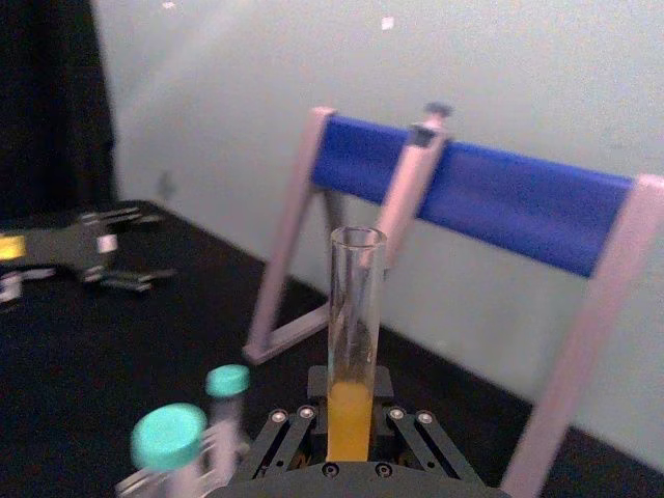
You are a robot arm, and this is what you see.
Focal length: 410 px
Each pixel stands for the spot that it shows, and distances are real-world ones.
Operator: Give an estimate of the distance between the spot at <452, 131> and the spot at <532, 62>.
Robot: about 9.4 centimeters
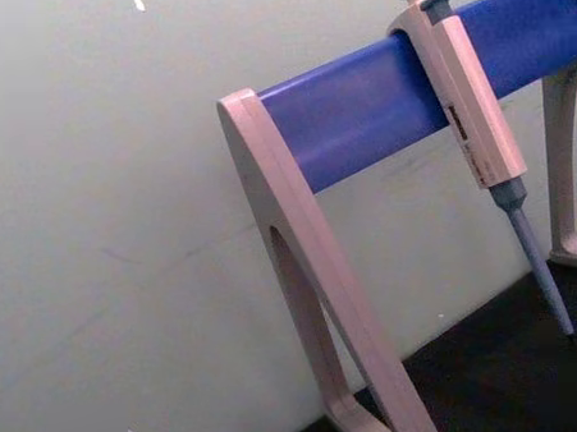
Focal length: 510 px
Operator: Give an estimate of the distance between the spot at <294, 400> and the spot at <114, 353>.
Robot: about 15.7 centimeters
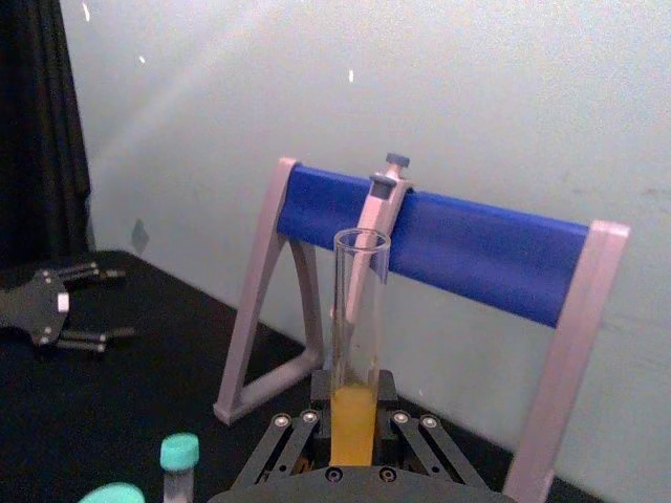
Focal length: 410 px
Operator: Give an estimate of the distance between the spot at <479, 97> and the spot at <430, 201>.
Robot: about 14.0 centimeters
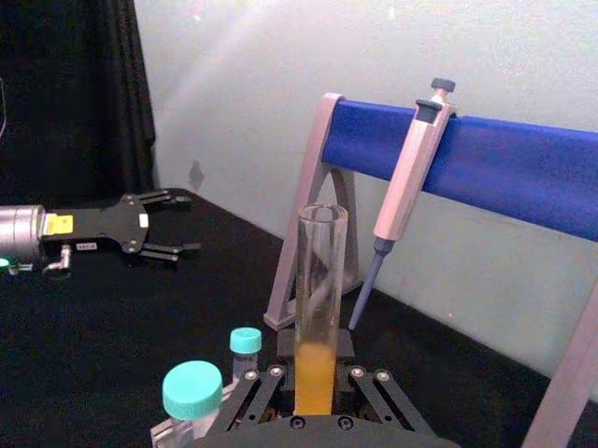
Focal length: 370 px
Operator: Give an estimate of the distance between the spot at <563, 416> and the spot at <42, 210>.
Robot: about 46.9 centimeters
